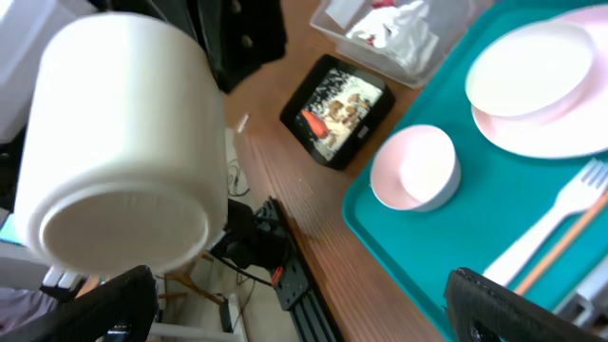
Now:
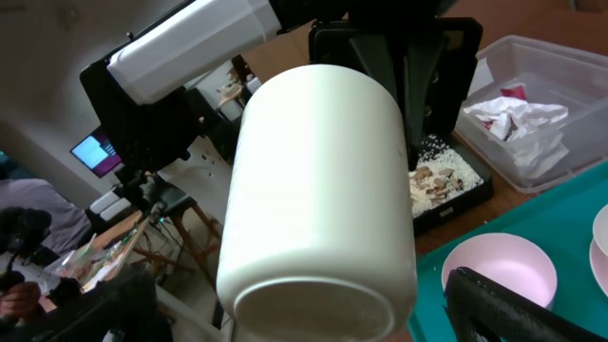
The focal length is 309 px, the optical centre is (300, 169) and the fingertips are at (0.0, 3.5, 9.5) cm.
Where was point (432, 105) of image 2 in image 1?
[250, 35]
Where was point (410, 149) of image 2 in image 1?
[216, 73]
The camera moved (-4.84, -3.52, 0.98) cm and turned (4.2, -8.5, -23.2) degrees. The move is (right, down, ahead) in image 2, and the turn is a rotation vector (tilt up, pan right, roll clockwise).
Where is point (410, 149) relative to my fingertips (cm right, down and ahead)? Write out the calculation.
Same point in image 1: (216, 73)
Lens distortion: small
Corrected for the turn = (216, 73) rotated by (-4.2, 8.5, 23.2) degrees = (302, 83)
Disparity in x = 302 − 410 = -108 px
Pixels from centre = 302 − 300 = 2 px
Depth = (focal length × move right − pixels from centre × move ahead) ÷ disparity = (309 × (-4.84) − 2 × 0.98) ÷ (-108) = (-1495.56 − 1.96) ÷ (-108) = -1497.52 ÷ (-108) = 13.9 cm
Right of the camera = (x − centre x) × depth ÷ focal length = (410 − 300) × 13.9 ÷ 309 = 4.9 cm
Down from the camera = (y − centre y) × depth ÷ focal length = (149 − 169) × 13.9 ÷ 309 = -0.9 cm
Offset = (right, down, depth) − fingertips = (4.9, -0.9, 13.9) − (0.0, 3.5, 9.5) = (4.9, -4.4, 4.4) cm
Would closing now pinch that exact spot? no
